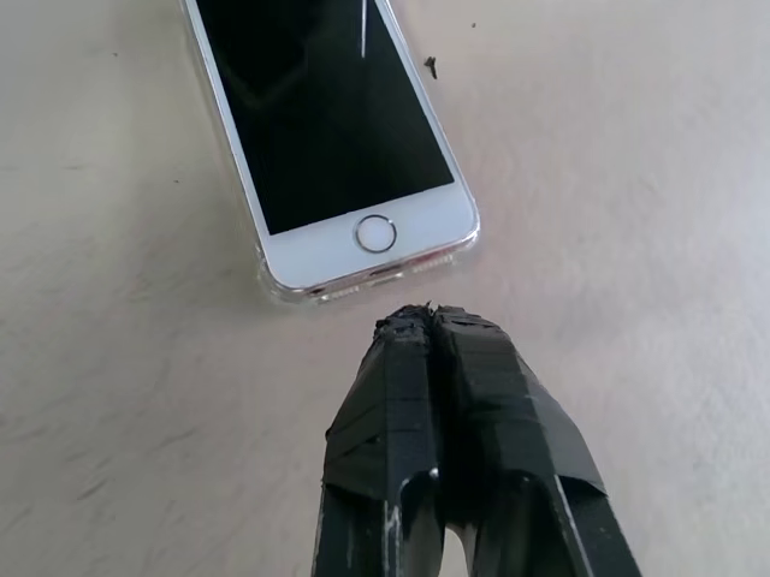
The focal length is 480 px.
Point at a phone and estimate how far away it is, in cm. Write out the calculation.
Location: (356, 195)
Endpoints: (232, 156), (428, 97)
Size in the image = sqrt((428 - 232)**2 + (156 - 97)**2) = 205 px
Physical size ~ 5.7 cm
Distance = focal length * physical size / size in the image = 480 * 5.7 / 205 = 13.3 cm
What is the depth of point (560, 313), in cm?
13.4
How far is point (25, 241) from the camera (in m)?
0.127
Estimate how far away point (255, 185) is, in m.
0.122
